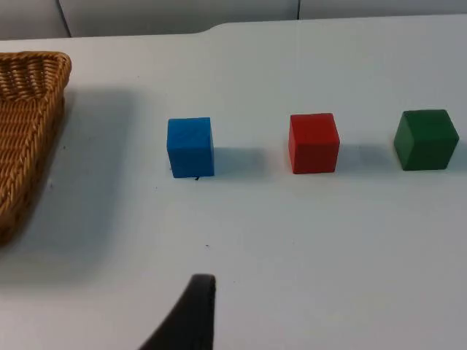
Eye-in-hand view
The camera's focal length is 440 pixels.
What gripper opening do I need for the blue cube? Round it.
Close to 5 cm.

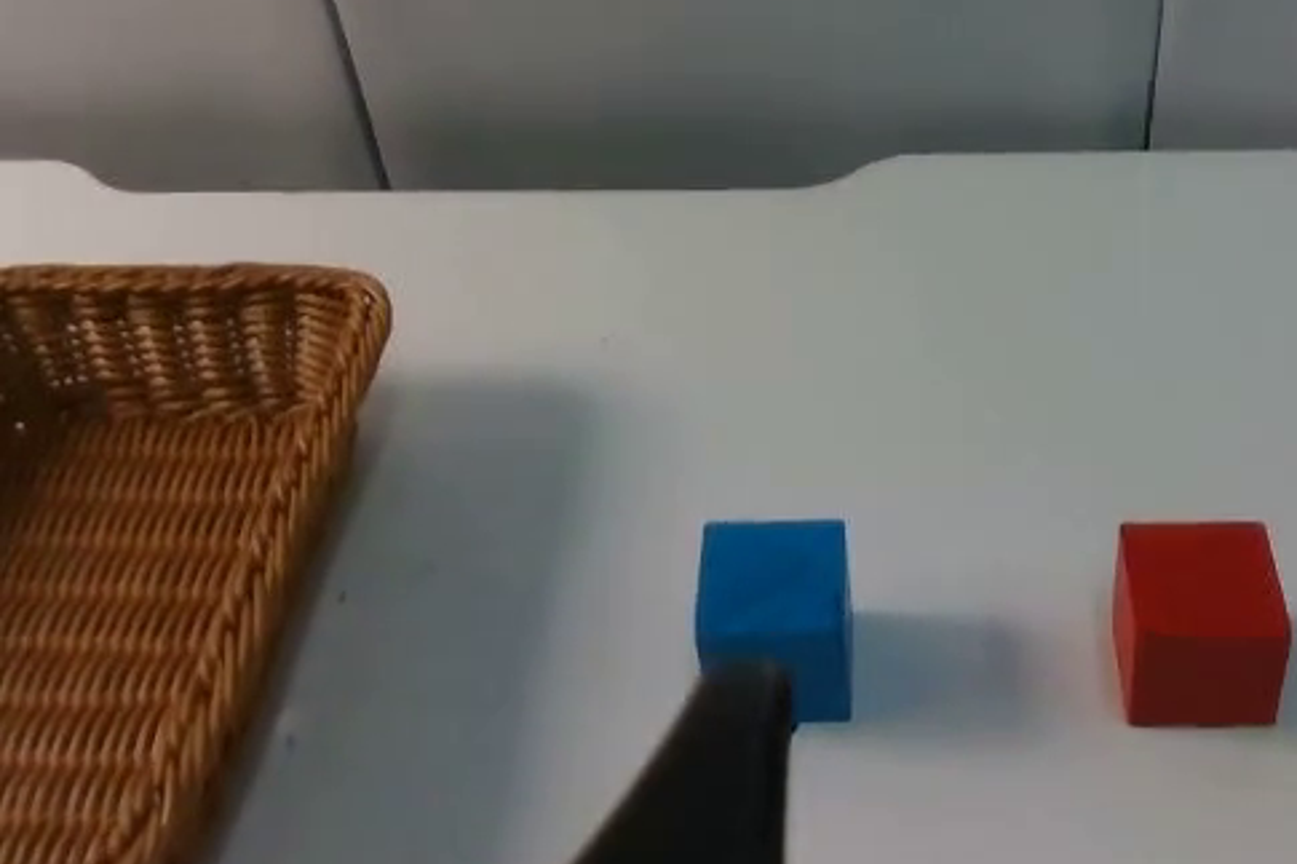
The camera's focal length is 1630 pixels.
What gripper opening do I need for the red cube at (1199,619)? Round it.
Close to 5 cm.

